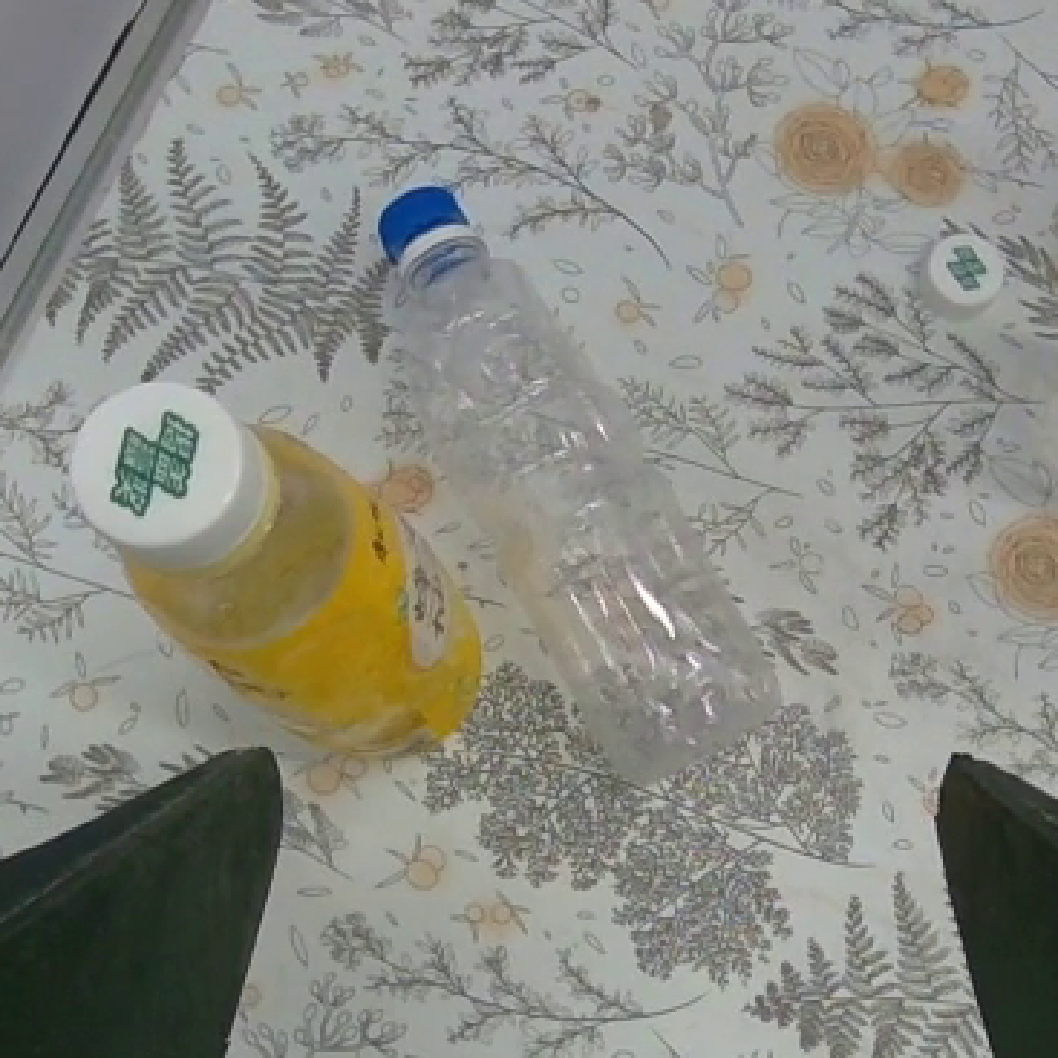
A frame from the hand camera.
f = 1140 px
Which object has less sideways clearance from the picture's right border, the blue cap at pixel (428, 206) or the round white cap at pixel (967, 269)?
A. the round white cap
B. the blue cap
A
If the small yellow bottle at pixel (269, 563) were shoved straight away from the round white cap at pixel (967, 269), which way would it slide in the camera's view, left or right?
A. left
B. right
A
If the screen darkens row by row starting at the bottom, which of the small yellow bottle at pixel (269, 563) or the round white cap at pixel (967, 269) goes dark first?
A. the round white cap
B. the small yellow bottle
B
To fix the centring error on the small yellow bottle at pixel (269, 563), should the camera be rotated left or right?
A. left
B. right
A
